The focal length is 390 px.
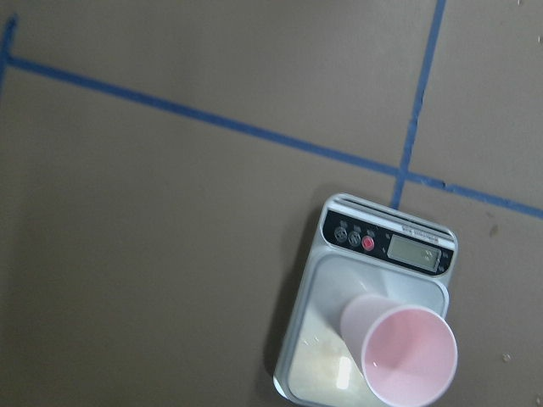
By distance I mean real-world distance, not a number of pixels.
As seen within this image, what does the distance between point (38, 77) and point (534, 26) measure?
1.704 ft

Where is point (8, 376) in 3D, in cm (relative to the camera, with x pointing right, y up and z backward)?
(-25.0, -16.1, -37.1)

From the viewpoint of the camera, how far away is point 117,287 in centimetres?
38.2

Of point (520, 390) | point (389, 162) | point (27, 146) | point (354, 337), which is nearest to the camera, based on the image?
point (354, 337)

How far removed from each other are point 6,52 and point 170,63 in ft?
0.488

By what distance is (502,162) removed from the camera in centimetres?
43.5

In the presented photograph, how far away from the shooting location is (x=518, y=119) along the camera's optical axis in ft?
1.431

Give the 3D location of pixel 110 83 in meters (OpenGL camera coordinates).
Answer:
(-0.154, 0.117, -0.376)

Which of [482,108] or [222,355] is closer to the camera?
[222,355]

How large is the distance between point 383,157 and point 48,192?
0.333 m

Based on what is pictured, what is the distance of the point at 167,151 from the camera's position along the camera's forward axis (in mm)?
385

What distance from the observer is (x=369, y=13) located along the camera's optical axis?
16.07 inches

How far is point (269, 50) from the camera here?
1.297 ft

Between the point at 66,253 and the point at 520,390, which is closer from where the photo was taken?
the point at 66,253

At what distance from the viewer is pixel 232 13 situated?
1.275 feet

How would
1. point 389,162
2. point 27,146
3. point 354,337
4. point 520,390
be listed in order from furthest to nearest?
point 520,390, point 389,162, point 27,146, point 354,337

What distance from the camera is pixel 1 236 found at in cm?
36.6

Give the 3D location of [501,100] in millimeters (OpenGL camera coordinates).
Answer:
(252, 116, -432)

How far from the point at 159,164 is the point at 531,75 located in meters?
0.415

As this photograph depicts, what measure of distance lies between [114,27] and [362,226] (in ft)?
1.007

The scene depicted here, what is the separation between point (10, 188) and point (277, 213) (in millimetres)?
252

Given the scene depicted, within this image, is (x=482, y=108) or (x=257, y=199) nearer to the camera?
(x=257, y=199)

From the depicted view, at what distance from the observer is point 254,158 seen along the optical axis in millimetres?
397
